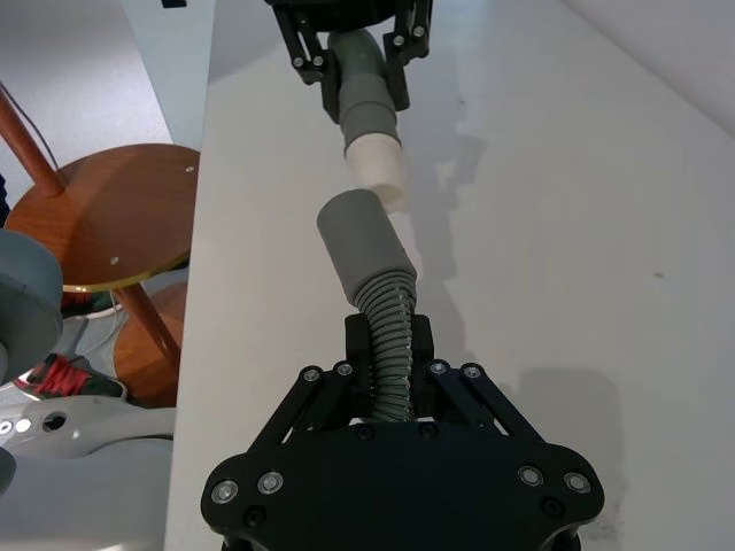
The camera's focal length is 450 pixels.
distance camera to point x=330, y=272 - 33 centimetres
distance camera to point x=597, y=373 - 27 centimetres
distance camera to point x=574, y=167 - 40 centimetres
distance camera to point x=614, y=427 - 25 centimetres
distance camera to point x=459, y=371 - 15 centimetres
